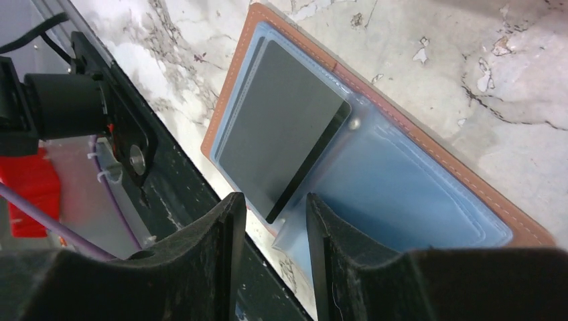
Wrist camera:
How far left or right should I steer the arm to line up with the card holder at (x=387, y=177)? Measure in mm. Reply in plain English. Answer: Taken left-right from the claw, the card holder at (x=387, y=177) is located 46 mm to the right.
